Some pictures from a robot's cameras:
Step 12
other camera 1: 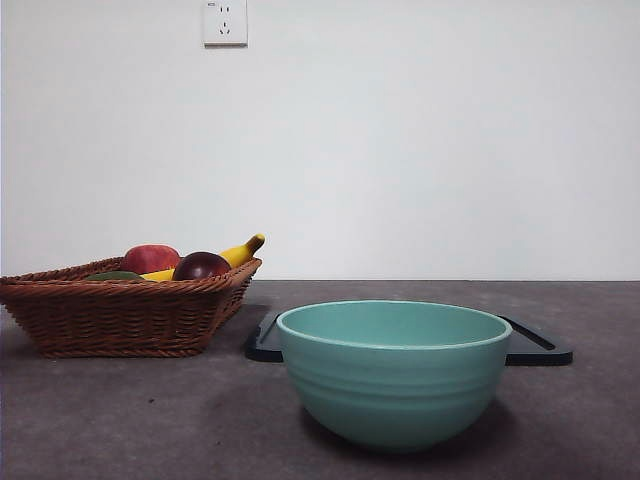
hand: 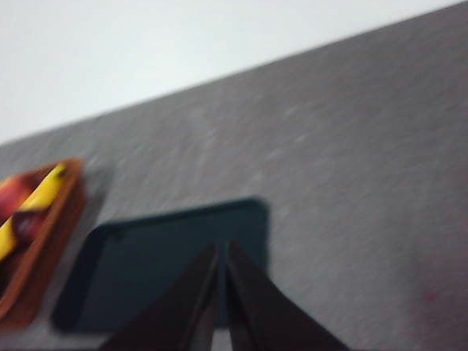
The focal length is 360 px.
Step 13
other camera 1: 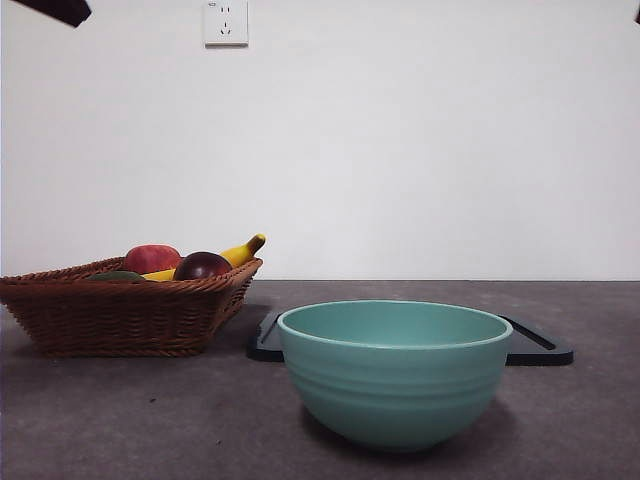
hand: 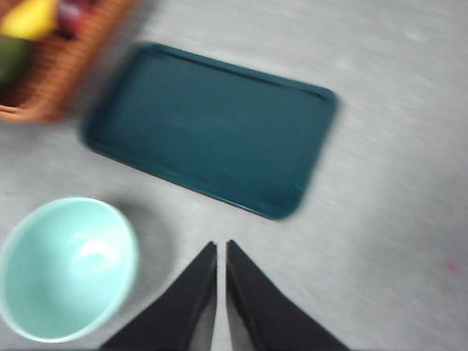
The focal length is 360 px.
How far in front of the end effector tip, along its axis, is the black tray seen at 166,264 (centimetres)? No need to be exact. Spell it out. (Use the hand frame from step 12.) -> twenty-six centimetres
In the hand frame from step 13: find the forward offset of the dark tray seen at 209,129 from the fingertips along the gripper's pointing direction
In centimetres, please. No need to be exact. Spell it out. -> twenty-nine centimetres
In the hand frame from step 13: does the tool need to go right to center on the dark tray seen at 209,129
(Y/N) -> N
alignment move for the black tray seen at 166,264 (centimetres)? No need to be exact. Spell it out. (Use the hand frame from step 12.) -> six centimetres left and twenty centimetres down
